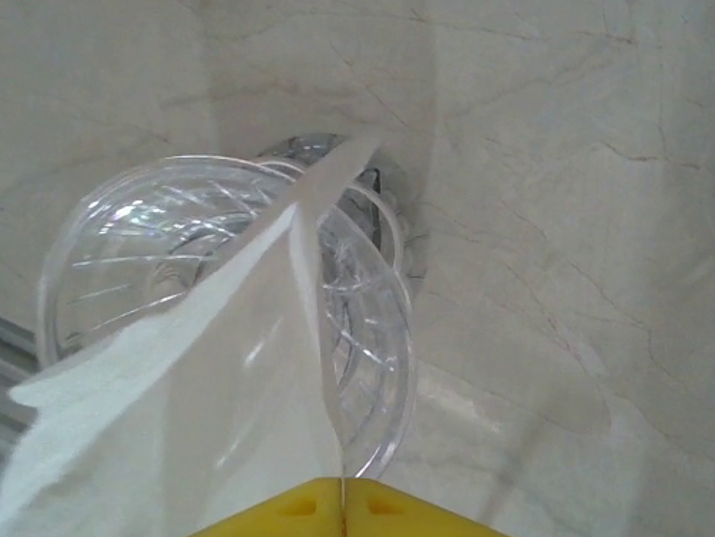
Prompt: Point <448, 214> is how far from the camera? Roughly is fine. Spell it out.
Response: thirty centimetres

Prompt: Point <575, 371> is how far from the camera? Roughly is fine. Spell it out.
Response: thirty-one centimetres

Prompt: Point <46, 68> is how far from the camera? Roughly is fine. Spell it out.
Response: thirty-one centimetres

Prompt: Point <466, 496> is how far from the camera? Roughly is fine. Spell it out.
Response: thirty-four centimetres

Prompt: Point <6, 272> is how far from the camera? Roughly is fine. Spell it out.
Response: thirty-four centimetres

